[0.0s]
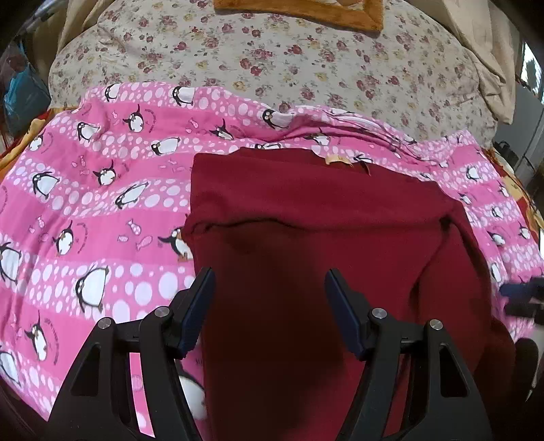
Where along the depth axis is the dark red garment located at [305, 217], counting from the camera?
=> 200 mm.
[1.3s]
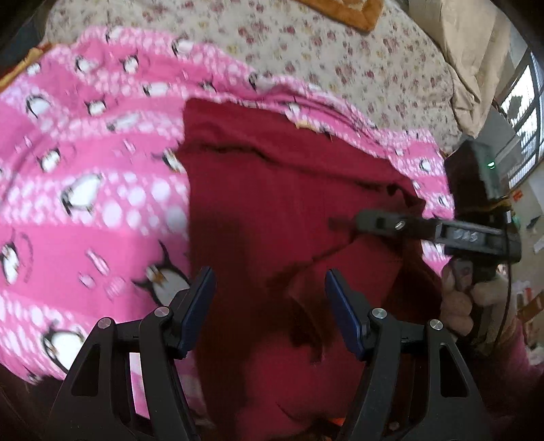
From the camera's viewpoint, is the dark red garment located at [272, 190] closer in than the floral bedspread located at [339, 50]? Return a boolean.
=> True
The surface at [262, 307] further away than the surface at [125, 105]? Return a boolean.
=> False
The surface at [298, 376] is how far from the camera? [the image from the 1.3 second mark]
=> 139 mm.
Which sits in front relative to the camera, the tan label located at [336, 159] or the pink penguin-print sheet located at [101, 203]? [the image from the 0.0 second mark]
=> The pink penguin-print sheet.
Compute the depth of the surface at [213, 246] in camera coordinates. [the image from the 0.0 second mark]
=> 176 mm.
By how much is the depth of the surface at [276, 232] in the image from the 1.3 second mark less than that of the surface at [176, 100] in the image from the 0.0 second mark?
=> 132 mm.
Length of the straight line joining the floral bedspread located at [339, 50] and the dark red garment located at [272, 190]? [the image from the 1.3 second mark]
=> 476 mm.
